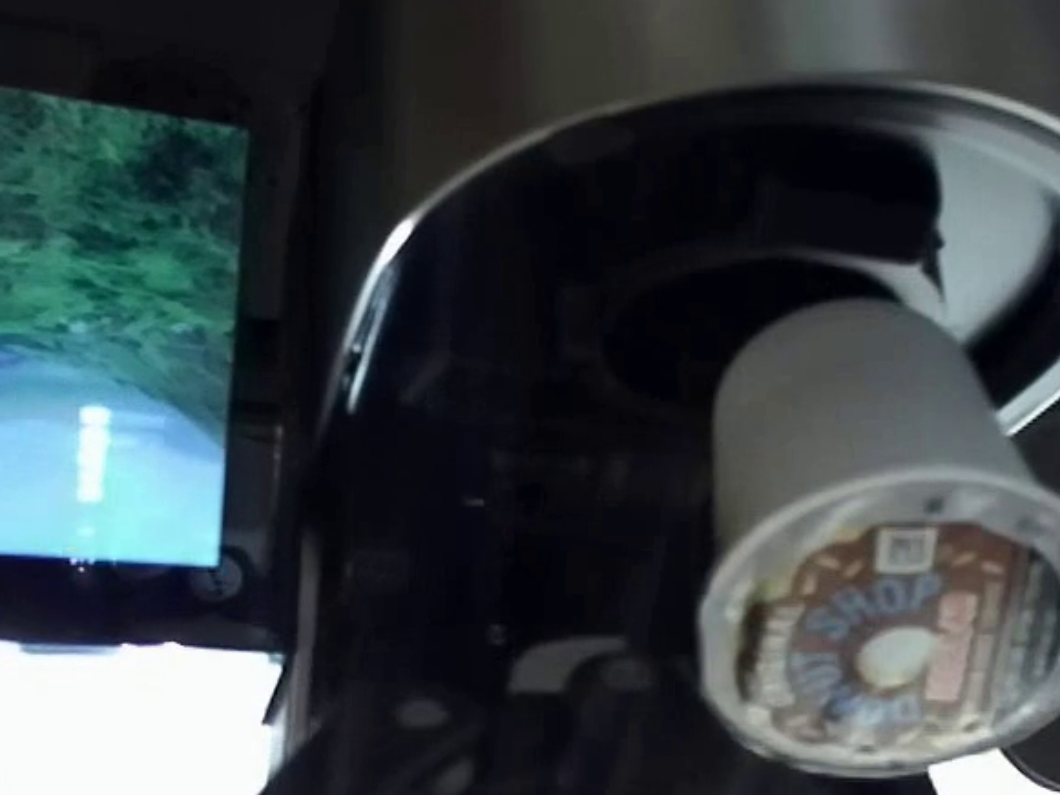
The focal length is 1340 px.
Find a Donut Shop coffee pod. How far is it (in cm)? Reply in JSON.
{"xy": [911, 597], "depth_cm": 15.3}
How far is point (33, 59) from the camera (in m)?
0.253
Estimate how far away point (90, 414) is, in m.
0.229
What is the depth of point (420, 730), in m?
0.113
